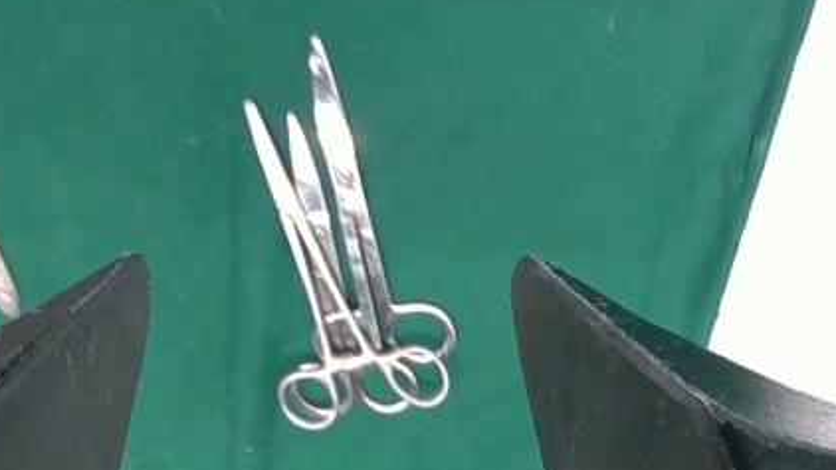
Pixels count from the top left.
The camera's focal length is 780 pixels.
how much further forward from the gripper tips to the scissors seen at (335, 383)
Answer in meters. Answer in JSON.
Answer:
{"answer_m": 0.059}
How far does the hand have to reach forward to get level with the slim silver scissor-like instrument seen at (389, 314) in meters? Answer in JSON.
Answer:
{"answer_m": 0.072}
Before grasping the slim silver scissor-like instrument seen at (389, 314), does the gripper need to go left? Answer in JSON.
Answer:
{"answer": false}
